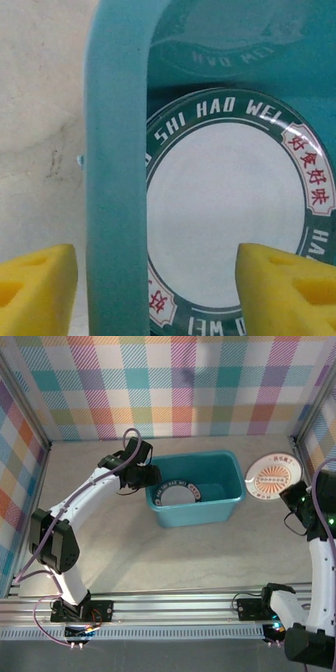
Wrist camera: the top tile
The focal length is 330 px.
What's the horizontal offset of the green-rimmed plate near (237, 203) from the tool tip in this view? right: 63 mm
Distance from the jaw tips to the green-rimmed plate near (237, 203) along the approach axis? approx. 132 mm
